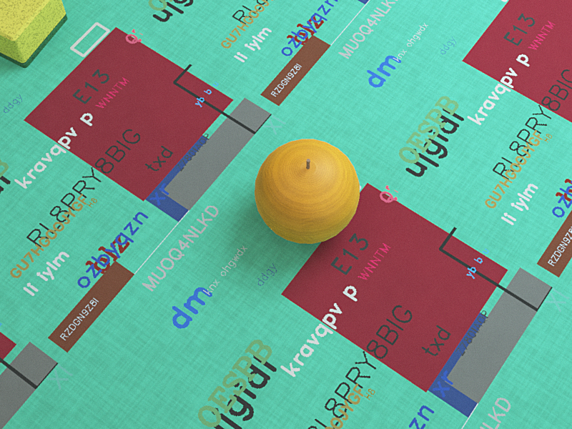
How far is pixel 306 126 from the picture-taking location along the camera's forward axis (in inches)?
28.47

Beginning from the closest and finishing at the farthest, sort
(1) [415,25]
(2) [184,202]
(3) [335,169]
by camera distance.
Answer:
(3) [335,169] → (2) [184,202] → (1) [415,25]

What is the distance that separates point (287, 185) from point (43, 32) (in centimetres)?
26.0

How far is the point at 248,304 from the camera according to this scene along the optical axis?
2.159ft

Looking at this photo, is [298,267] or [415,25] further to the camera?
[415,25]

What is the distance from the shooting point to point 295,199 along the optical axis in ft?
2.049

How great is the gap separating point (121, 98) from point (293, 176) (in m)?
0.185

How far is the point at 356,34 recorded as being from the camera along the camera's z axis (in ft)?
2.499

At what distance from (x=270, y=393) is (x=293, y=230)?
11.1 centimetres

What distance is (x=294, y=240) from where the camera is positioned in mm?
650

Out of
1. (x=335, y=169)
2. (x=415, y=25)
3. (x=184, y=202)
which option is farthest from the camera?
(x=415, y=25)

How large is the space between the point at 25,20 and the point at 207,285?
10.00 inches

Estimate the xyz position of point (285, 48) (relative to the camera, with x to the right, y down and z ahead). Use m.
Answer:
(0.000, -0.134, 0.755)

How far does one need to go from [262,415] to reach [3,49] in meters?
0.355

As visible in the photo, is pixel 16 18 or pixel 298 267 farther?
pixel 16 18

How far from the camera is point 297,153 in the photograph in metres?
0.636

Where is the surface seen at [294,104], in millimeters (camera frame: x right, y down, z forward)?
(6, -86, 732)

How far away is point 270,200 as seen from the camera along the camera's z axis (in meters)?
0.633

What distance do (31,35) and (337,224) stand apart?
0.292m

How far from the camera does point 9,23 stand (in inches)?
28.29

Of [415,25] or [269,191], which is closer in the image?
[269,191]

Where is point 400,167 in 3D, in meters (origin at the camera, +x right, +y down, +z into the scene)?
(0.086, -0.036, 0.707)

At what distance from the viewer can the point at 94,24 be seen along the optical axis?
2.514 ft
